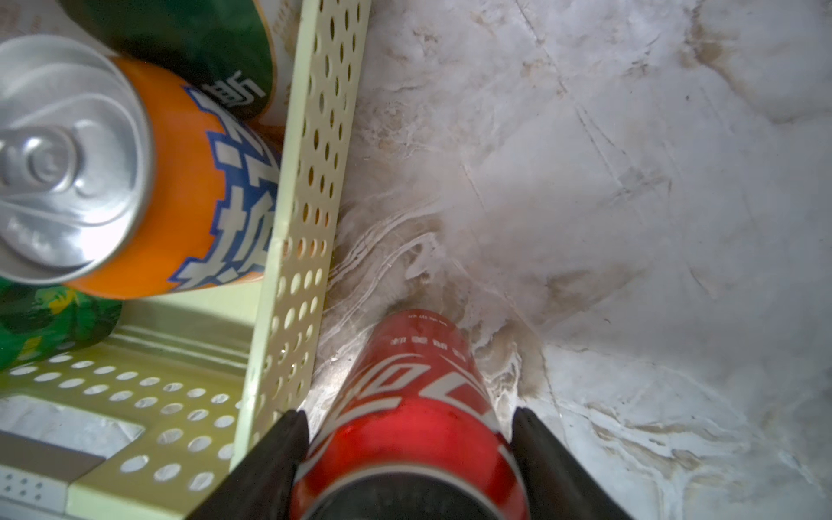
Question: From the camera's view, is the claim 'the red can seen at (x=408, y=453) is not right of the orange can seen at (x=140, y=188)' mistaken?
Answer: yes

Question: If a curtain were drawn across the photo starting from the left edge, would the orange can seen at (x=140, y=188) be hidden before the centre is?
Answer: yes

